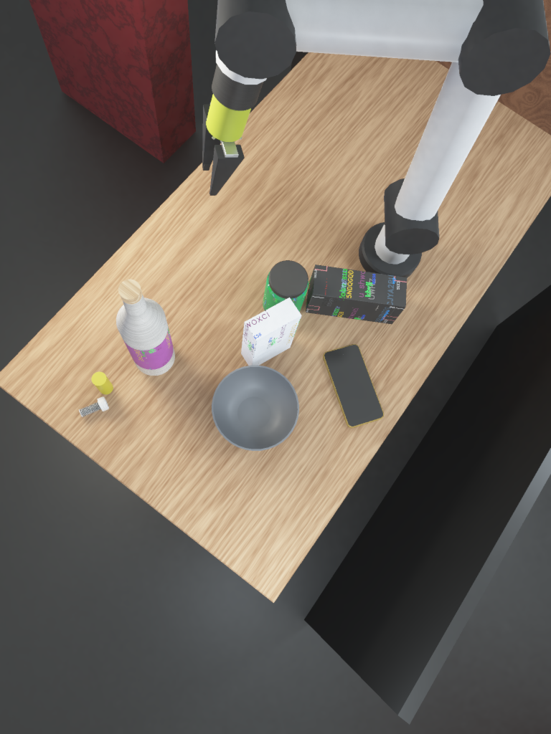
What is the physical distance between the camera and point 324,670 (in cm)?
166.1

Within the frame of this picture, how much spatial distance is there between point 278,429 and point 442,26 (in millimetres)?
658

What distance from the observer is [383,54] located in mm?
658

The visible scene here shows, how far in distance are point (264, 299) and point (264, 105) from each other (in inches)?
18.96

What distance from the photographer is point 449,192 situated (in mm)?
1224

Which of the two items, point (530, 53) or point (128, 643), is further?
point (128, 643)

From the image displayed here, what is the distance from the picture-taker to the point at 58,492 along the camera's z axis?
173.6cm

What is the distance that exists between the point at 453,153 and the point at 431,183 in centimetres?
7.3

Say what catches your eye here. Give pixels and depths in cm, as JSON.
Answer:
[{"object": "phone", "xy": [353, 385], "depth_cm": 106.9}, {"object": "box", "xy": [270, 332], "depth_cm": 91.6}]

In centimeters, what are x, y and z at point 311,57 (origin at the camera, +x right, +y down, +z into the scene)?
(8.3, -70.9, 129.5)

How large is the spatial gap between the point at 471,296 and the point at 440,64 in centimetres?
58.8

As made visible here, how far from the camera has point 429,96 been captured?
1.294 m

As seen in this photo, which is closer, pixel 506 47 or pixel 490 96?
pixel 506 47

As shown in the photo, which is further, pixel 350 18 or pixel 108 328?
pixel 108 328

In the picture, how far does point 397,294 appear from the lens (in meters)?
1.042

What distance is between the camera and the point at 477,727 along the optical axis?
165.5cm

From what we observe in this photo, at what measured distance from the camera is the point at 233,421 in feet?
3.383

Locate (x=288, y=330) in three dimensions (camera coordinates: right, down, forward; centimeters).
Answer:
(2.1, -6.2, 96.7)
